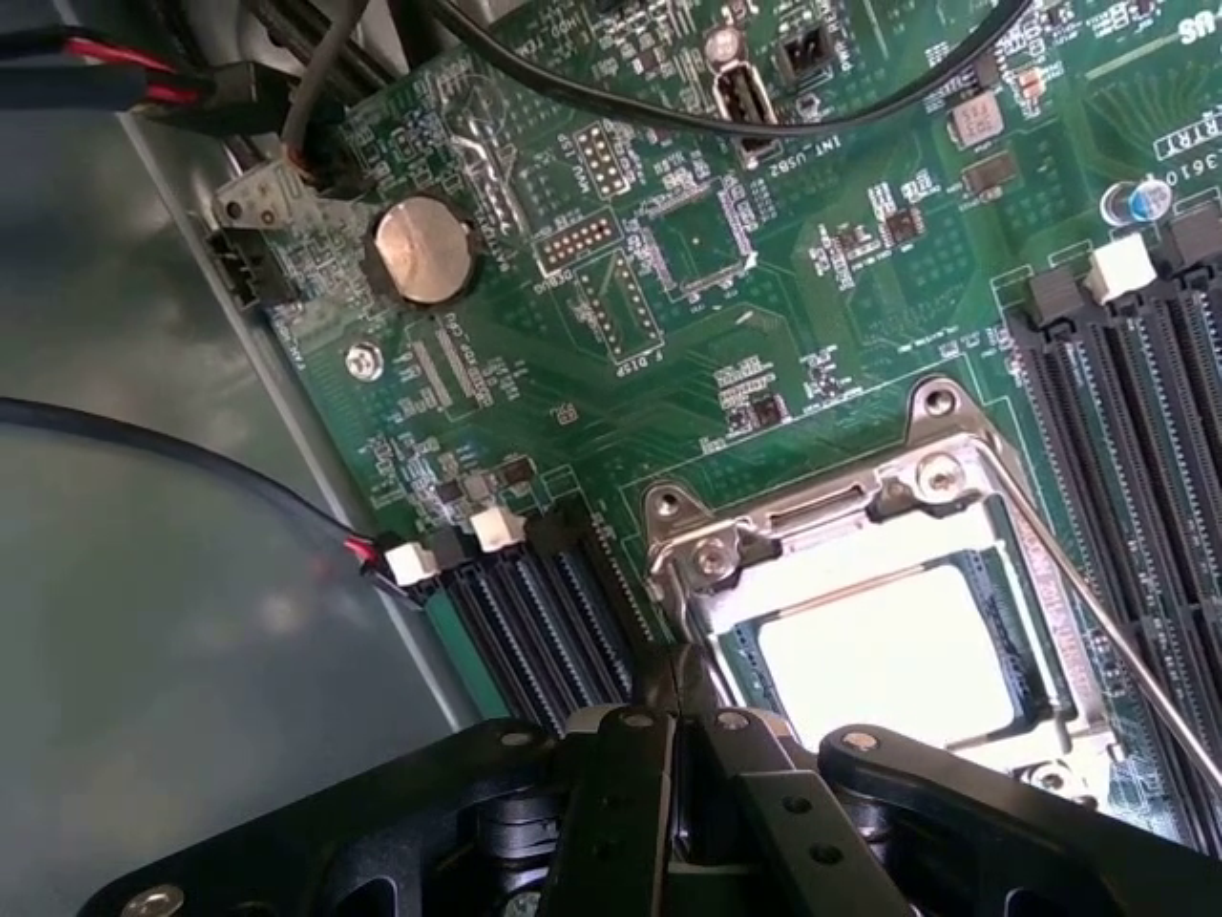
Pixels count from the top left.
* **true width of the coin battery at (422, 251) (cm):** 2.0
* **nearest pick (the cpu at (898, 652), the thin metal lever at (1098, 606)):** thin metal lever
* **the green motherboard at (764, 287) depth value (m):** 0.143
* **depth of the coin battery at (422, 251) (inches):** 5.8
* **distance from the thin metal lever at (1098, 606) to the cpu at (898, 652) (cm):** 3.7
